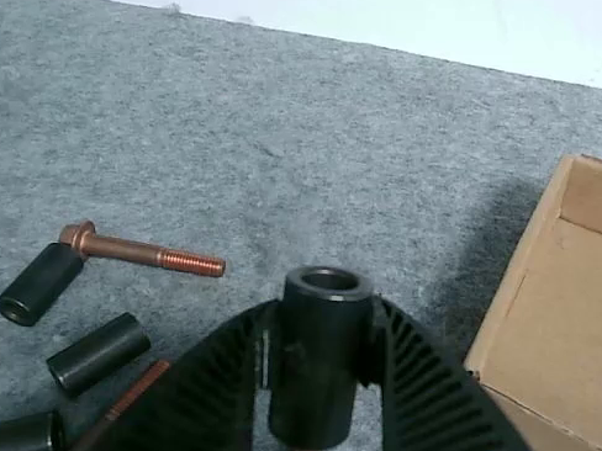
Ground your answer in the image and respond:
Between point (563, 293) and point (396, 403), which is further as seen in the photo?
point (563, 293)

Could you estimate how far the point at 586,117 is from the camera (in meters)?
0.38

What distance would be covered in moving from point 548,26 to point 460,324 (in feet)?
0.90

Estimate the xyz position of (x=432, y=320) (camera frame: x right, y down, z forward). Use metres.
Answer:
(0.059, 0.043, 0.249)

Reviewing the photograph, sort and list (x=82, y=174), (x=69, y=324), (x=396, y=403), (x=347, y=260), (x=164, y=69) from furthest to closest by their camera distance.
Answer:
(x=164, y=69), (x=82, y=174), (x=347, y=260), (x=69, y=324), (x=396, y=403)

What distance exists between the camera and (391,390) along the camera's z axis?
0.10 meters

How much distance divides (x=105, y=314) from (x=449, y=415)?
19.0cm

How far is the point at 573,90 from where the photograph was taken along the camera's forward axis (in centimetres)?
41.2

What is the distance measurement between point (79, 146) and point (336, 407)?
10.35 inches

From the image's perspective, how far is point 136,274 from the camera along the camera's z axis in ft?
0.87

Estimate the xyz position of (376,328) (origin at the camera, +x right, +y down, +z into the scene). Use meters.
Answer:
(0.017, 0.023, 0.122)

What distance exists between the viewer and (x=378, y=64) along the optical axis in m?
0.43

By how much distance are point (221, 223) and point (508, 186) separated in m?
0.17

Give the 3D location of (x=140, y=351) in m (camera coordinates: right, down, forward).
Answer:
(-0.063, 0.050, 0.228)

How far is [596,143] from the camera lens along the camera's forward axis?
0.36 meters

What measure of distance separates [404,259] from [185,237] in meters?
0.11

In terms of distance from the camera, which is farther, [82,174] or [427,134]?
[427,134]

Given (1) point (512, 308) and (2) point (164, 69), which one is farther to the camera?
(2) point (164, 69)

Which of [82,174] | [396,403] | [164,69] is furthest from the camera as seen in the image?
[164,69]

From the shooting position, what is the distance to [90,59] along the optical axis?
0.41 meters

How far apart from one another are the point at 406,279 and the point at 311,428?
0.15m

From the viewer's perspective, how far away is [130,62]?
0.41m

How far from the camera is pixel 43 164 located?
1.053 ft
